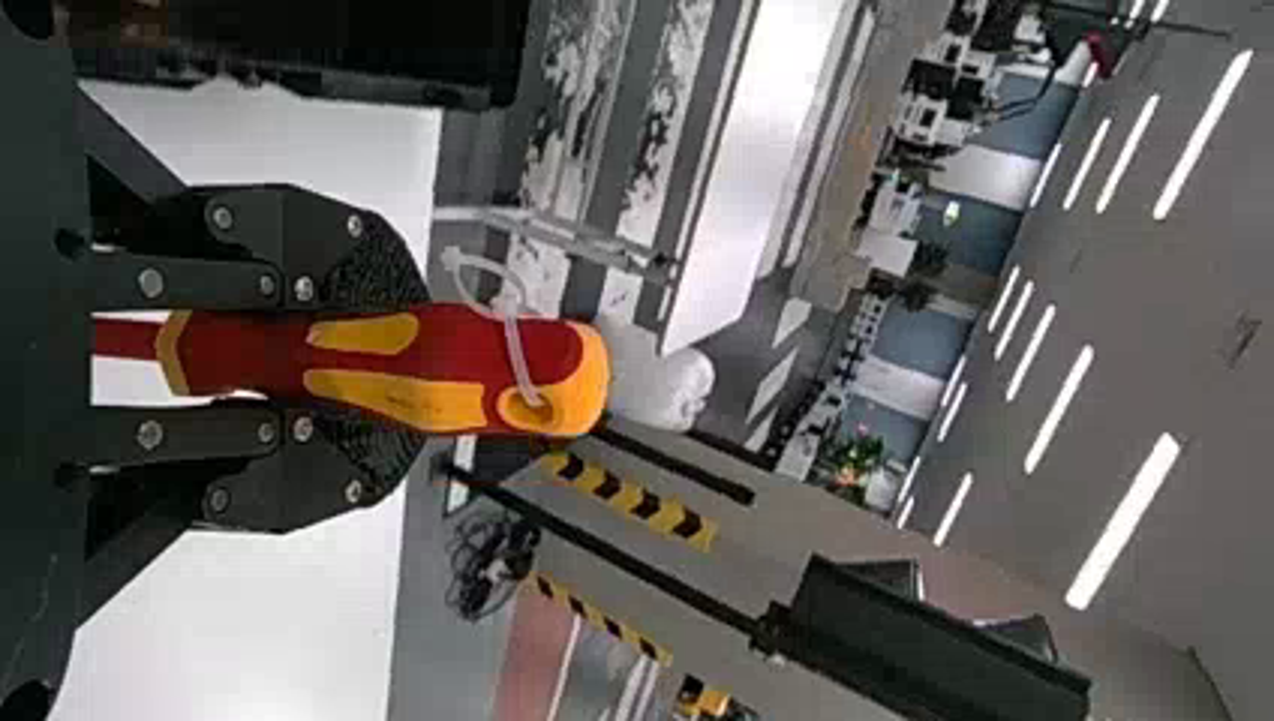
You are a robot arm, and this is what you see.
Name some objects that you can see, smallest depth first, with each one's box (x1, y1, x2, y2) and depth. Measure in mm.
- black monitor: [977, 616, 1061, 661], 1782 mm
- black monitor: [841, 559, 925, 601], 1897 mm
- green potted plant: [829, 433, 886, 487], 11622 mm
- green potted plant: [910, 240, 949, 279], 12304 mm
- green potted plant: [898, 279, 937, 312], 12471 mm

